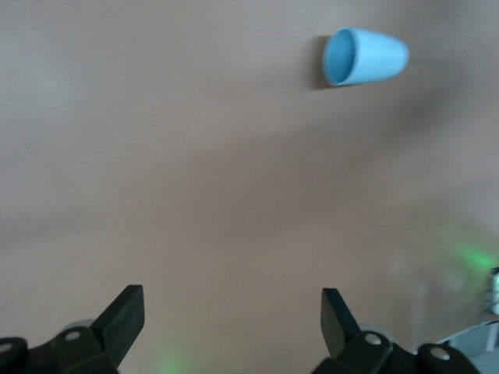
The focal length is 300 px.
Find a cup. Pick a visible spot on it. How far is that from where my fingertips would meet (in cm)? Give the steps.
Where the fingertips would meet: at (232, 304), depth: about 16.4 cm
Cup: at (359, 56), depth: about 42.3 cm
Ahead = object depth - fingertip depth = 42.3 - 16.4 = 25.9 cm
Right of the fingertips: about 16.2 cm
Down from the fingertips: about -25.1 cm
Total distance = sqrt(ahead^2 + right^2 + down^2) = sqrt(25.9^2 + 16.2^2 + (-25.1)^2) = 39.5 cm
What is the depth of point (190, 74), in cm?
42.8
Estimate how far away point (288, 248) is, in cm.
58.7
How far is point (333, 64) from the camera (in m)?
0.468
